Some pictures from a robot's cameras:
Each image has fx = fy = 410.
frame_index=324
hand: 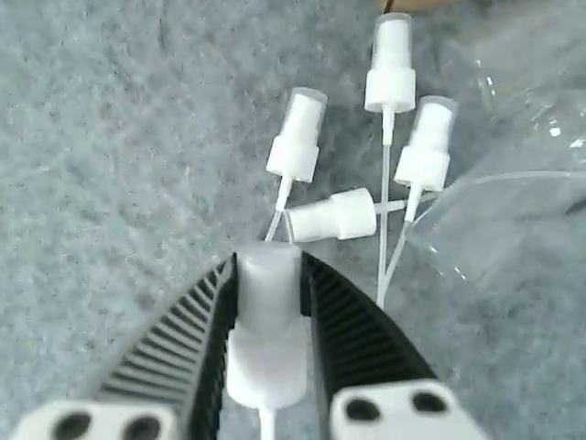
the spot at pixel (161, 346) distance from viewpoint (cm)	9.3
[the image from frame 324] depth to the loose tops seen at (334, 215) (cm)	18.2
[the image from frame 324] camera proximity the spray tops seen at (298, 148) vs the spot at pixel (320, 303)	spot at pixel (320, 303)
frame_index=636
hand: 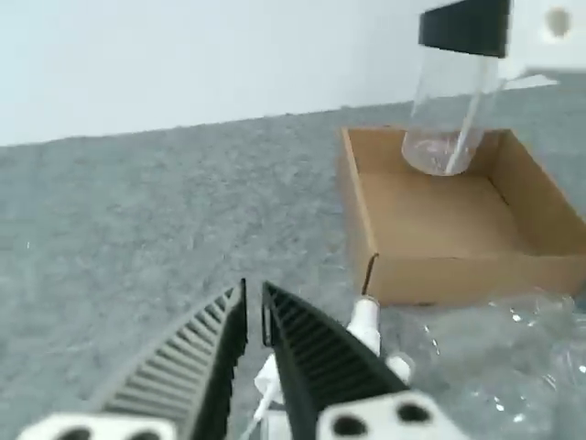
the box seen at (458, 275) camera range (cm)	29.0
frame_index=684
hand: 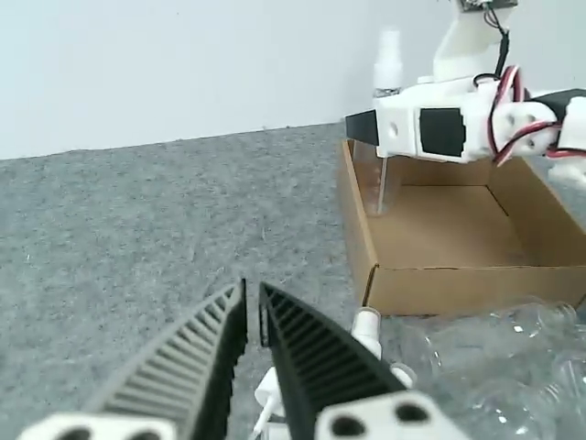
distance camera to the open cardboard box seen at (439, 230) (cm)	41.5
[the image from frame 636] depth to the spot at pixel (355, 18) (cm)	49.0
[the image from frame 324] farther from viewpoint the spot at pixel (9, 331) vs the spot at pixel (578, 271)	spot at pixel (9, 331)
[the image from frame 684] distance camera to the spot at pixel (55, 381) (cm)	28.1
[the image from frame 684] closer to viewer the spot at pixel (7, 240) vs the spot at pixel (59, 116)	spot at pixel (7, 240)
